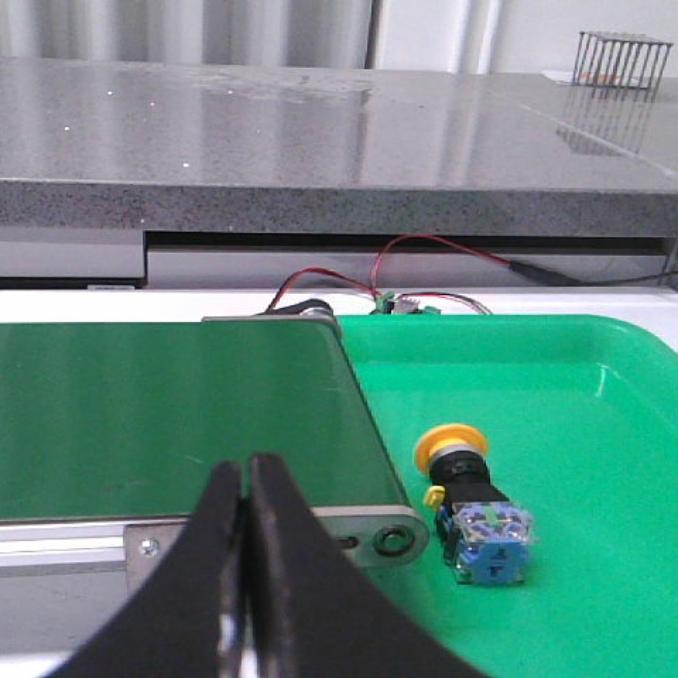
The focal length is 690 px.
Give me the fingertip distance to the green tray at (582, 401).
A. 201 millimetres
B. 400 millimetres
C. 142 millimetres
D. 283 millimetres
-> B.
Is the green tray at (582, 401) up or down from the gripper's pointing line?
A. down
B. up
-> A.
